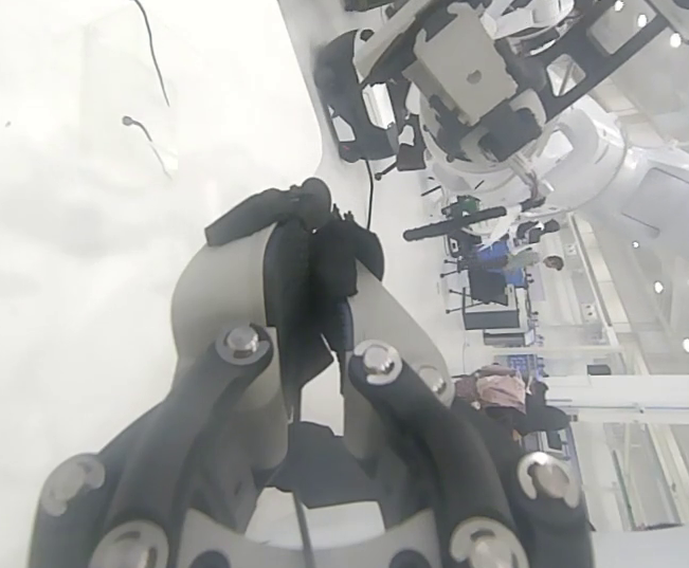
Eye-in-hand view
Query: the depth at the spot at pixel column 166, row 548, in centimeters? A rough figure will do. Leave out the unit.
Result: 6
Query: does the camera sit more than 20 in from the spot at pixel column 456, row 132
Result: No.
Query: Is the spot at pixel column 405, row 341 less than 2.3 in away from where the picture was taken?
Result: No.
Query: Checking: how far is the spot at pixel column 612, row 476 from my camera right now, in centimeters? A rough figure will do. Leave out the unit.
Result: 467
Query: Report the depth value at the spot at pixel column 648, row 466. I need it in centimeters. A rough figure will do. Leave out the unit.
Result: 467
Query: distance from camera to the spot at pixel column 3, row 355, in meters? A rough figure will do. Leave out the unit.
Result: 0.23
